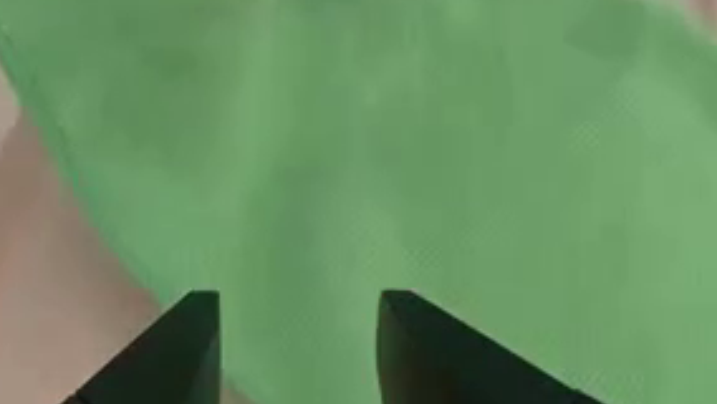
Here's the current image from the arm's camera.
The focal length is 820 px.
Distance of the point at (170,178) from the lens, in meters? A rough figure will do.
about 0.23 m
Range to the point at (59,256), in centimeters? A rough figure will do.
about 22 cm
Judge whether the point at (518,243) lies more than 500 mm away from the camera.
no
